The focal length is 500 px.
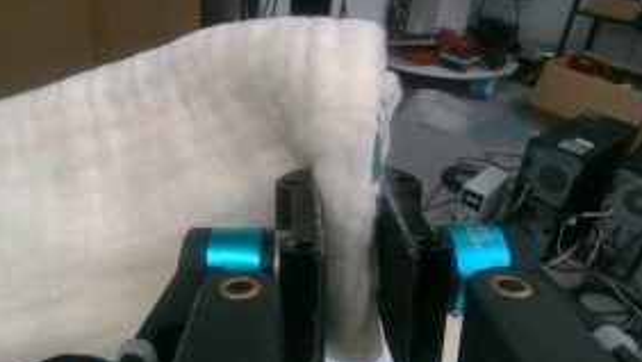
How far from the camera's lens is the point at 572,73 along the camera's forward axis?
2330 mm

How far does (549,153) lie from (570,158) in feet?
0.188

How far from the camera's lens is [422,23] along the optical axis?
297.8 centimetres

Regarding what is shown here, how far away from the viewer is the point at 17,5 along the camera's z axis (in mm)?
1430

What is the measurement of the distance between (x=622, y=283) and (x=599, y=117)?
540 mm

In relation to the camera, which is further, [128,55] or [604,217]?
[128,55]

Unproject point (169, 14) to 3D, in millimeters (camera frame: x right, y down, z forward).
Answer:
(-523, -571, 1684)

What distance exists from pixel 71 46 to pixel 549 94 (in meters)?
2.080

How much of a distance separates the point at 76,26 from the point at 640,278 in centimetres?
193.1

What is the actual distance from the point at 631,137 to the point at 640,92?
33.11 inches

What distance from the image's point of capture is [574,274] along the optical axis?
150.4 cm

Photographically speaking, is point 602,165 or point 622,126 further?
point 622,126

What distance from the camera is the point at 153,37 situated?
5.543 ft

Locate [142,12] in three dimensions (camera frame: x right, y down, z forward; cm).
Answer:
(-59.9, -56.2, 162.8)

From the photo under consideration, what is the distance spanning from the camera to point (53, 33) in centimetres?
151.4

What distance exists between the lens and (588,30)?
9.867 ft

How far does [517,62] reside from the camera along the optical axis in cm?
302.3

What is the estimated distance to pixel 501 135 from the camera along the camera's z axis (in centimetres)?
243.5

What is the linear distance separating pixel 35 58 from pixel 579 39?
2.916 m

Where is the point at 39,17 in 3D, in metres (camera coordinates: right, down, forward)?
(-0.865, -0.504, 1.474)
